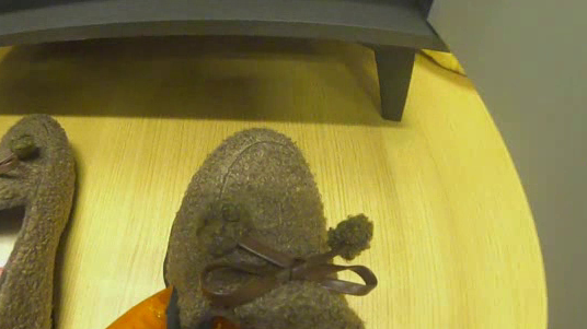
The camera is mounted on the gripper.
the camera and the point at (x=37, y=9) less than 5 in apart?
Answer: no
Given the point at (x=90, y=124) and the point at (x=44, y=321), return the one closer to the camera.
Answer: point at (x=44, y=321)
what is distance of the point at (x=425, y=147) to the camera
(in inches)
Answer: 13.0
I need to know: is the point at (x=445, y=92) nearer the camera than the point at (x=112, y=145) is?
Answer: no
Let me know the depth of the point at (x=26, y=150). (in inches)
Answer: 7.4
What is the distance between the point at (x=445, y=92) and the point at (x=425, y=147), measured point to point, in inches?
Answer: 4.3
